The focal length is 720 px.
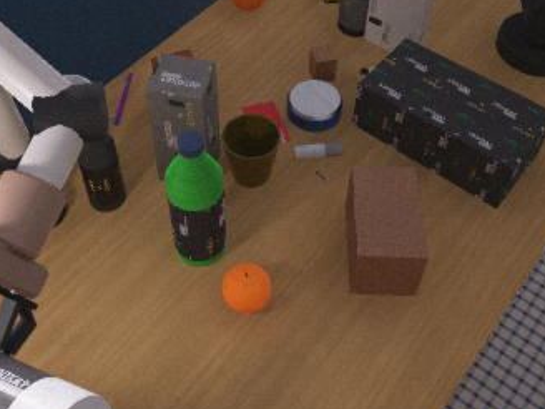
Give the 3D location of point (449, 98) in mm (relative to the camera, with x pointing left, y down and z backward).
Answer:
(-250, -150, -1025)

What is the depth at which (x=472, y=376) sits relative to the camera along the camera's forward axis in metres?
1.866

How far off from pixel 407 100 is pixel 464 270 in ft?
0.792

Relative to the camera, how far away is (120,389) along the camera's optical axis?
2.868ft

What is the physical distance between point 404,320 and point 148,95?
1.390 feet

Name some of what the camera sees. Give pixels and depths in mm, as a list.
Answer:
- bottle (102, 175): 944 mm
- block (323, 64): 1127 mm

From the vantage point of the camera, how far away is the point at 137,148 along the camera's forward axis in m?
1.078

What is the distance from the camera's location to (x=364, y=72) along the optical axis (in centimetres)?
115.7

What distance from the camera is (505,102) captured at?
102.3 centimetres

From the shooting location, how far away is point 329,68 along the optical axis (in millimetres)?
1140

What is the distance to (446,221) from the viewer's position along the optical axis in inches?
40.03

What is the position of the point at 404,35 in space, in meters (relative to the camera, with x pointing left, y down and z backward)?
(-0.215, -0.274, -1.161)

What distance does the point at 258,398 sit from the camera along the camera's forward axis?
874mm
